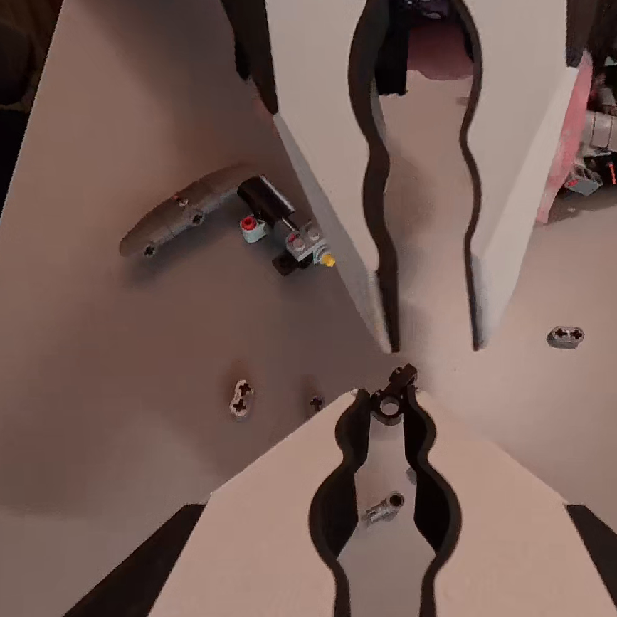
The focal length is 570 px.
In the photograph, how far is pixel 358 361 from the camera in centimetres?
24.8

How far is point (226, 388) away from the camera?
9.50 inches

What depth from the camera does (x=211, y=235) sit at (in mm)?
275

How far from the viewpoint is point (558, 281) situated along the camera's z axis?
0.882ft

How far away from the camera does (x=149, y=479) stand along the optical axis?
22.3 cm

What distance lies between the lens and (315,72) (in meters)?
0.153

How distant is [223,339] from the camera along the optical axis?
0.826ft

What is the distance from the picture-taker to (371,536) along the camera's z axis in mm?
212

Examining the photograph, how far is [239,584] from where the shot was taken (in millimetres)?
74
